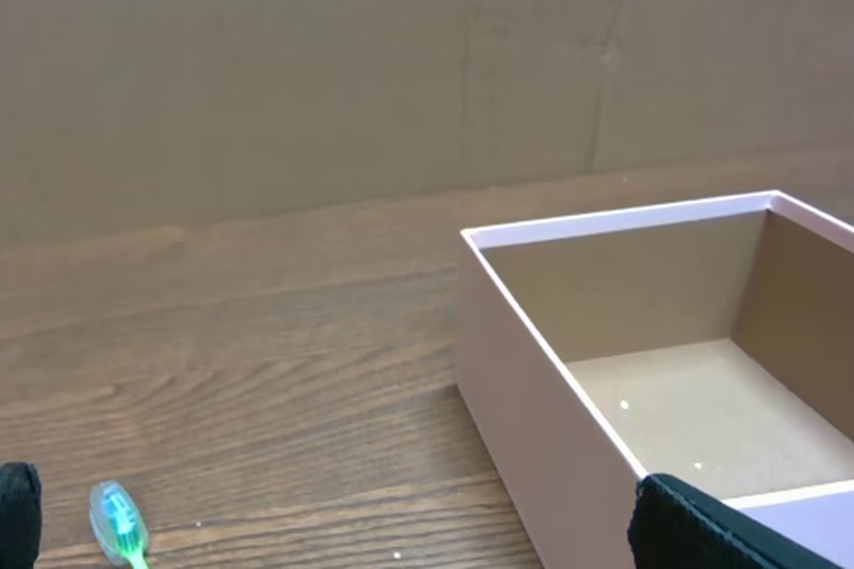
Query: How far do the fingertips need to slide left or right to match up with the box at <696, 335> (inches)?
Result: Roughly 8.9 inches right for the box at <696, 335>.
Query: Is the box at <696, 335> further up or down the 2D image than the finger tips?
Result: The box at <696, 335> is further up in the 2D image.
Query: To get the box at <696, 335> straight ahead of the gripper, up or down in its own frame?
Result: The gripper should go down.
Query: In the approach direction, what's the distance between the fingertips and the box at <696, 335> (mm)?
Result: Looks like 258 millimeters.
